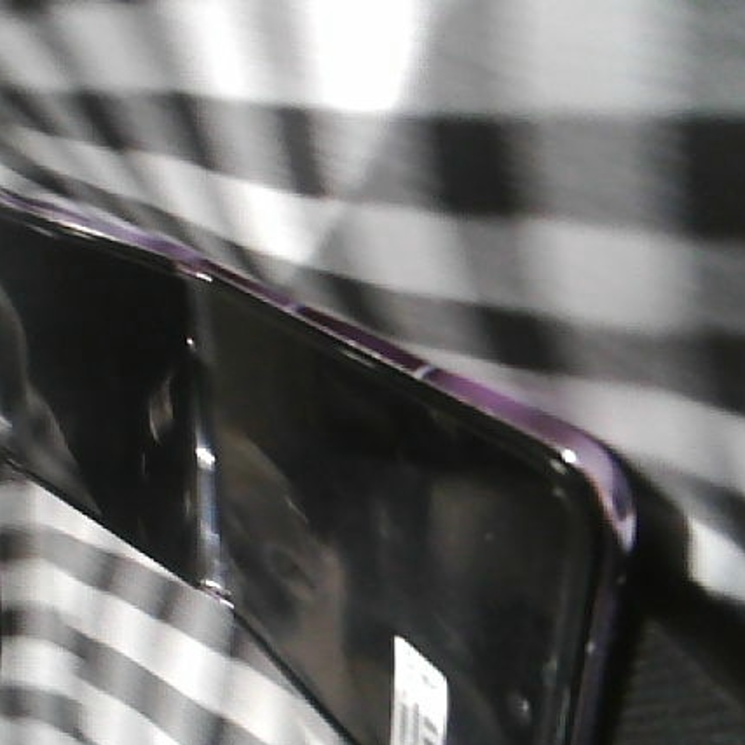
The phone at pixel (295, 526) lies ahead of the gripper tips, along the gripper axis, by 8 mm.
